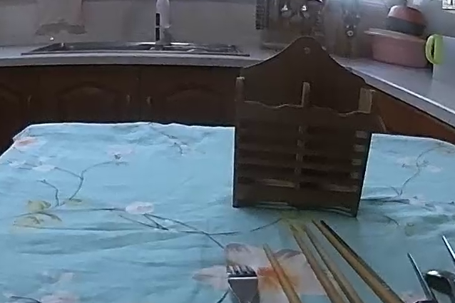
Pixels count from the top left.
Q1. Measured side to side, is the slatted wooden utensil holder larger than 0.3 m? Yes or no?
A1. No.

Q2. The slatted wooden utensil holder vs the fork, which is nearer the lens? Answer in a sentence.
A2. Between the slatted wooden utensil holder and the fork, the one closer to the camera is the fork.

